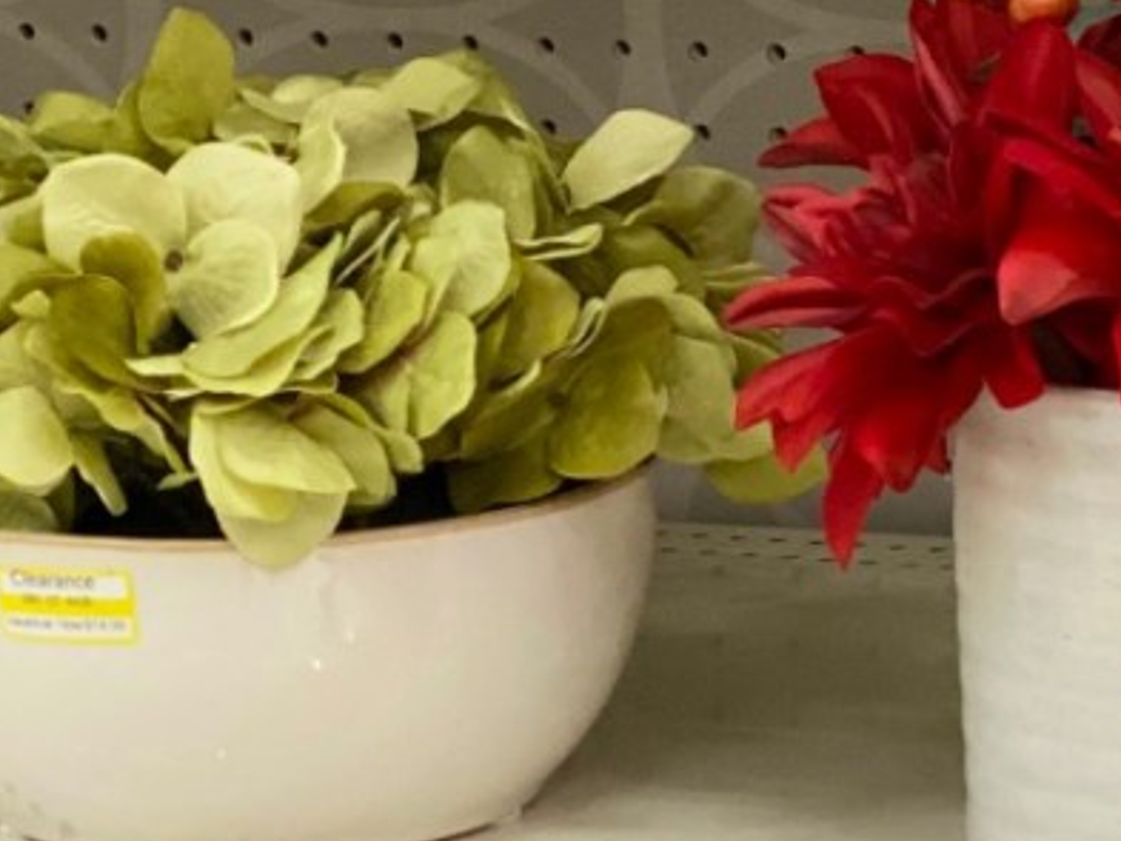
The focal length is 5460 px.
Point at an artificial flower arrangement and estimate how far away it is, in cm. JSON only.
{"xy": [249, 309], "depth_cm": 132.3}
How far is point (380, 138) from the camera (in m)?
1.39
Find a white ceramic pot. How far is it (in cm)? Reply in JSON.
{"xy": [260, 674], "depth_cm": 133.8}
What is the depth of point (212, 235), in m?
1.33
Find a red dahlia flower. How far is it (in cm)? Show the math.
Position in the image: (902, 258)
Edge pixels: (842, 563), (965, 7)
Apparent span = √((965 - 842)² + (563 - 7)²) = 569 px
True span ≈ 13.2 cm
Distance from the camera = focal length × true span / apparent span = 5460 × 13.2 / 569 = 126.7 cm
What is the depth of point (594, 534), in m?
1.37
